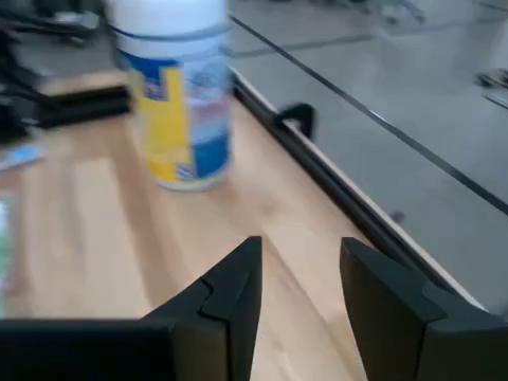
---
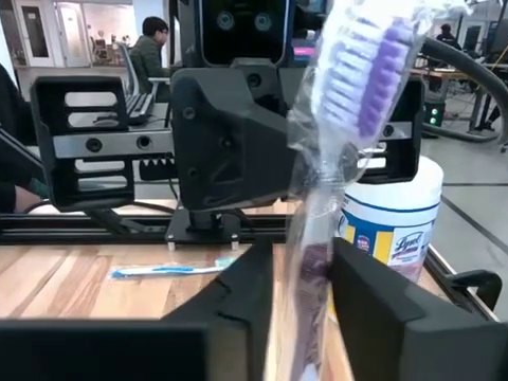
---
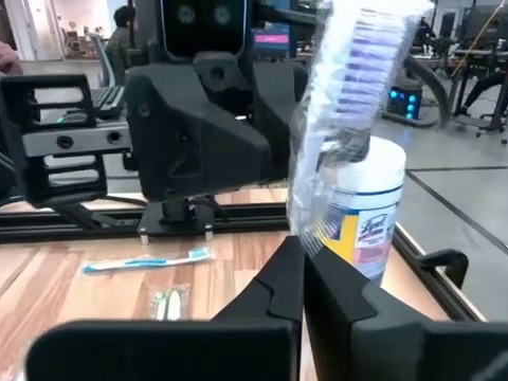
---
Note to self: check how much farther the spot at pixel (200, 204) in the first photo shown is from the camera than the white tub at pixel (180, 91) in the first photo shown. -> 71 millimetres
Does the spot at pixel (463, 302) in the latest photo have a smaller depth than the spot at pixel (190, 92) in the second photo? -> no
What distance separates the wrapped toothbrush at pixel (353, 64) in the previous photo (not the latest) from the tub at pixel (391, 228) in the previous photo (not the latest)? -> 294 millimetres
